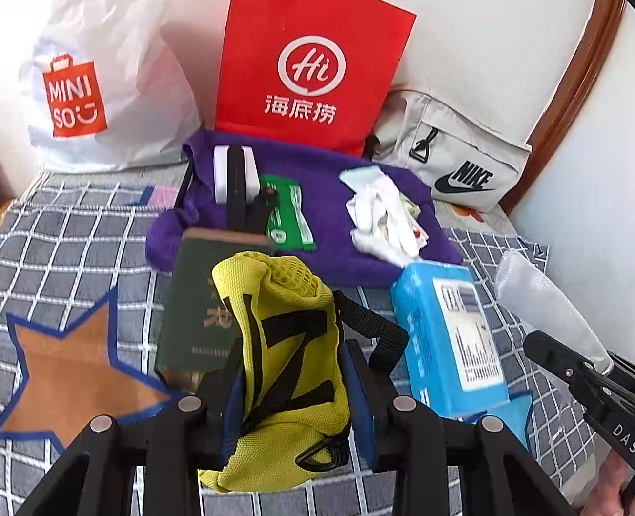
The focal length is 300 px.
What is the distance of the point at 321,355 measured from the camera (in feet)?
0.42

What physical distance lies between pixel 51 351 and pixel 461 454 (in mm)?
290

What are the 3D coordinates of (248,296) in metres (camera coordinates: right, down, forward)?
(-0.023, 0.013, 0.099)

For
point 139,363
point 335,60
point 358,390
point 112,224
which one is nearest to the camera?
point 358,390

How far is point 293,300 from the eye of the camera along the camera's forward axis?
0.12 meters

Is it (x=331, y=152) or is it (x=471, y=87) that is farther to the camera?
(x=471, y=87)

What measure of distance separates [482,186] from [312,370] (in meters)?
0.51

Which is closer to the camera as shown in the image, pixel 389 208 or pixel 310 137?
pixel 389 208

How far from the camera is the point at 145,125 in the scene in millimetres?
283

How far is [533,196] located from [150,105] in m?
0.84

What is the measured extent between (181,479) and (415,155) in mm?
489

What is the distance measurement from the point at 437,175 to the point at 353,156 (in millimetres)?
150

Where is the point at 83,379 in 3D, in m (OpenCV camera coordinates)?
(-0.188, 0.097, 0.173)

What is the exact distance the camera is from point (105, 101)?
22.4 centimetres

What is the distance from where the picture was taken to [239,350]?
10.0 centimetres

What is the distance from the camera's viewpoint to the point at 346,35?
11.62 inches

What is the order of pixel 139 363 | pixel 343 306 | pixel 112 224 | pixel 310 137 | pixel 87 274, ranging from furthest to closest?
pixel 310 137, pixel 112 224, pixel 87 274, pixel 139 363, pixel 343 306

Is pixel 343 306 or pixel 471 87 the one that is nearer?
pixel 343 306

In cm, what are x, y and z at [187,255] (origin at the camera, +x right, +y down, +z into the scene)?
(-9.9, -0.3, 21.4)

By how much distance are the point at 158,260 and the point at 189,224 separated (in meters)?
0.05

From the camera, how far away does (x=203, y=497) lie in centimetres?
15.3

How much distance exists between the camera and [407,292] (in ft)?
0.95

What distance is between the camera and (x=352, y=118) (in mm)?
393
